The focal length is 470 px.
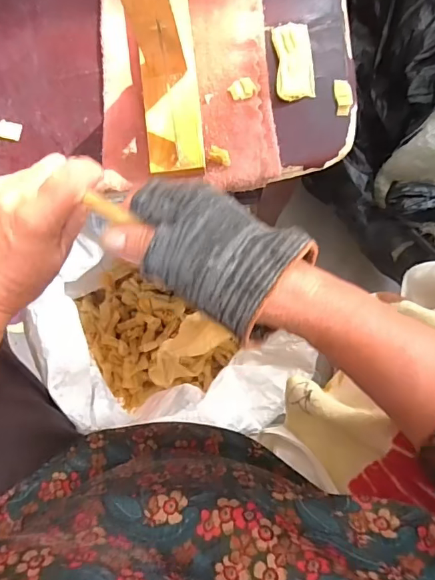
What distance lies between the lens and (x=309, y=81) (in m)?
0.412

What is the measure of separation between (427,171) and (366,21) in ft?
0.789

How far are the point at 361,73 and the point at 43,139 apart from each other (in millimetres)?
475

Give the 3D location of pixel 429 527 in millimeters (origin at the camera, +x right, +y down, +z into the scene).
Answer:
(101, 113, 227)

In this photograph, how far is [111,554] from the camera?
0.666 feet

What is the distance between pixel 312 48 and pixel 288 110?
0.060m

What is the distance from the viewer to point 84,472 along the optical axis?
37.8 centimetres

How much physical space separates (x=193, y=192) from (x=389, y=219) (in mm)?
465

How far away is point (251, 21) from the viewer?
1.365 feet

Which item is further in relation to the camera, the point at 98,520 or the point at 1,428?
the point at 1,428

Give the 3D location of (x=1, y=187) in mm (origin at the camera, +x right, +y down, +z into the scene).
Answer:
(-142, -67, 306)

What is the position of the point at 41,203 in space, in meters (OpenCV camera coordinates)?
(-0.111, -0.055, 0.294)

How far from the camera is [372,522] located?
24.1 cm

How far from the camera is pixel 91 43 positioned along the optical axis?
0.423 meters

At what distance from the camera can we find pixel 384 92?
2.063 ft

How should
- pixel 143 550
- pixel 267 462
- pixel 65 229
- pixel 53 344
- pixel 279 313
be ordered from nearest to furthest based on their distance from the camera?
1. pixel 143 550
2. pixel 279 313
3. pixel 65 229
4. pixel 267 462
5. pixel 53 344

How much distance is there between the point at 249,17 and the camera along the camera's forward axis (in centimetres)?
41.6

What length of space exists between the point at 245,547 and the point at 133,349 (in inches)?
22.74

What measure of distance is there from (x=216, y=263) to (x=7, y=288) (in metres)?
0.160

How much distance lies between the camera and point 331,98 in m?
0.411

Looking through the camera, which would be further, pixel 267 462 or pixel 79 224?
pixel 267 462

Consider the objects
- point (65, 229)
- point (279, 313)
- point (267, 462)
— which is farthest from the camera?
point (267, 462)

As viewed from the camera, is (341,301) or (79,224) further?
(79,224)
